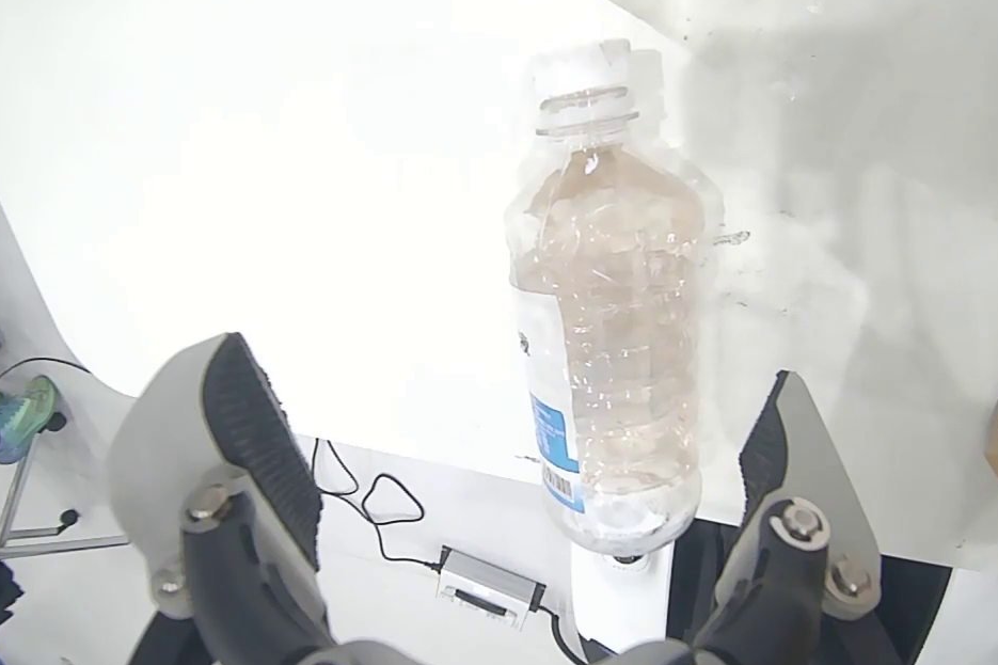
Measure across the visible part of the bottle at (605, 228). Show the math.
Actual size ~ 18.7 cm
Edge pixels: (605, 42), (605, 553)
Size in pixels = 553 - 42 = 511 px
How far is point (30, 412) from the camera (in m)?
1.499
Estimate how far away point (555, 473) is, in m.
0.197
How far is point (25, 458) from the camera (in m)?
1.547
